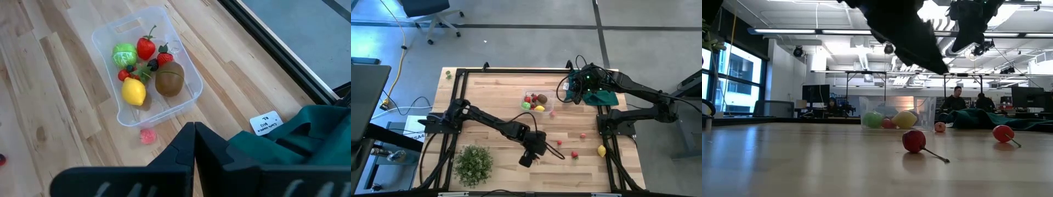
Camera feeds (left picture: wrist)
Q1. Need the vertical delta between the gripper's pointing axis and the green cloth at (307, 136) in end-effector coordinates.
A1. 116 millimetres down in the wrist view.

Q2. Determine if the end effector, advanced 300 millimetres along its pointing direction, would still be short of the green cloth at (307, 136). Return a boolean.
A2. False

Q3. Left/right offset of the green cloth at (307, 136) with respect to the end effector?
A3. 223 millimetres right, more or less.

